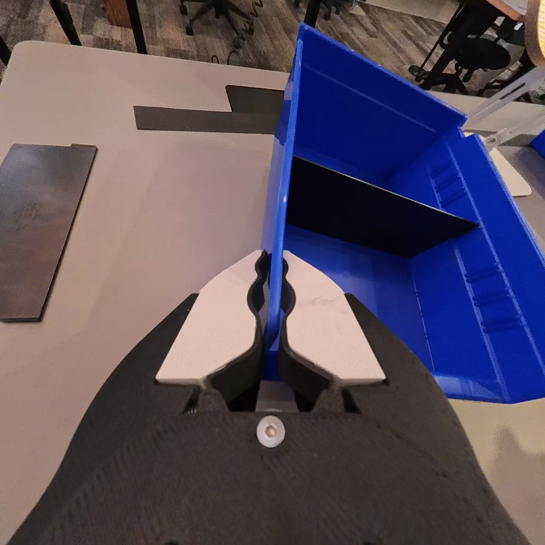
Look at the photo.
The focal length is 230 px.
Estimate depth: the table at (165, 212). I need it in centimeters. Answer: Maybe 23.9 centimeters.
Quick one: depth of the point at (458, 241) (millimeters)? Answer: Somewhere near 230 millimeters.
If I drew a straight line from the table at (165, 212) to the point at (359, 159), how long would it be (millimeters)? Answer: Looks like 252 millimeters.
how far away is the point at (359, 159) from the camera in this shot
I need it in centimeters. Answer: Looks like 30.3 centimeters.
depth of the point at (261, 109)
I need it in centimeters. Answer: 35.7 centimeters or so.
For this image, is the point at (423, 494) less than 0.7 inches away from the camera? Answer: No
